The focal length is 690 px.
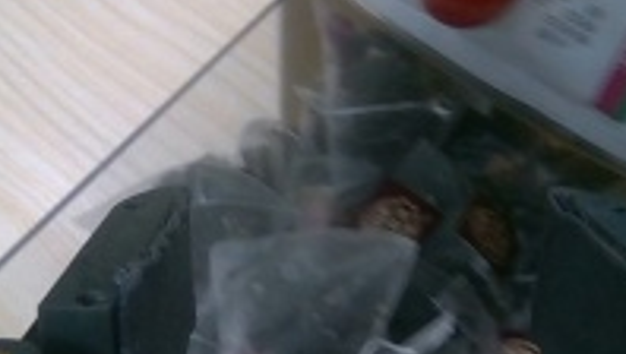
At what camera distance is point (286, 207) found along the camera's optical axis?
0.554 ft

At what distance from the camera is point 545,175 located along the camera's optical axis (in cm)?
17.5

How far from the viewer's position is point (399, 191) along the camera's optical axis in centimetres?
17.0

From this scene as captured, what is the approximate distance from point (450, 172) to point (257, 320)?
6.1 centimetres

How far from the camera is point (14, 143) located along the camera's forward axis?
0.829ft

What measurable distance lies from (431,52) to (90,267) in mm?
86

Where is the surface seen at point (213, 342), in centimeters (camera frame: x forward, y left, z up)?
(17.3, 2.5, -4.2)

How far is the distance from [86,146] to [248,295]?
0.113 metres

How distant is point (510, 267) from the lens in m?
0.172

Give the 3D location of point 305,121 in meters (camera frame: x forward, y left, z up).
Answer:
(0.182, 0.002, 0.015)

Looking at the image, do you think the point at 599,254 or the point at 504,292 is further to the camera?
the point at 504,292

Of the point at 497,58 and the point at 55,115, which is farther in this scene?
the point at 55,115

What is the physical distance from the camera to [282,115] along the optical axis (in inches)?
7.34

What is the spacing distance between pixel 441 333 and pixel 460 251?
0.071 feet

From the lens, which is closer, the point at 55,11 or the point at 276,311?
the point at 276,311

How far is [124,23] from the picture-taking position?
288 millimetres

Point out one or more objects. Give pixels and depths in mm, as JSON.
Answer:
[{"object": "tea bag", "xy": [305, 295], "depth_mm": 168}]

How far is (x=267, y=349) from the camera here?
165 millimetres
